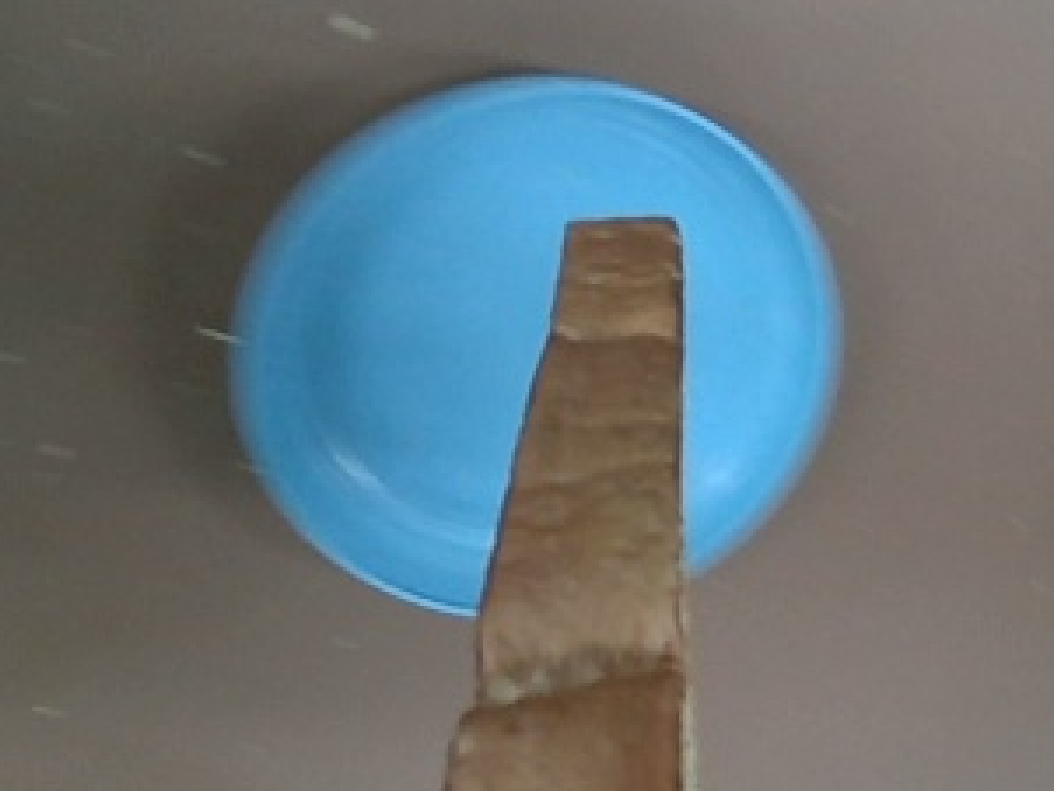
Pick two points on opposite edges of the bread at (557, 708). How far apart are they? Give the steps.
True span ≈ 1.7 cm
Edge pixels: (468, 710), (689, 707)
Span in pixels = √((689 − 468)² + (710 − 707)²) = 221 px
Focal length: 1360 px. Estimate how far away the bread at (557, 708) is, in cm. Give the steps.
Distance from the camera = focal length × true span / span in pixels = 1360 × 1.7 / 221 = 10.5 cm
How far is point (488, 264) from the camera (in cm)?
45.6
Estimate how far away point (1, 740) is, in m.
0.494
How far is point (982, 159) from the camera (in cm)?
49.2
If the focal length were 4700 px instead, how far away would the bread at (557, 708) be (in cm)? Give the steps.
Distance from the camera = focal length × true span / span in pixels = 4700 × 1.7 / 221 = 36.2 cm
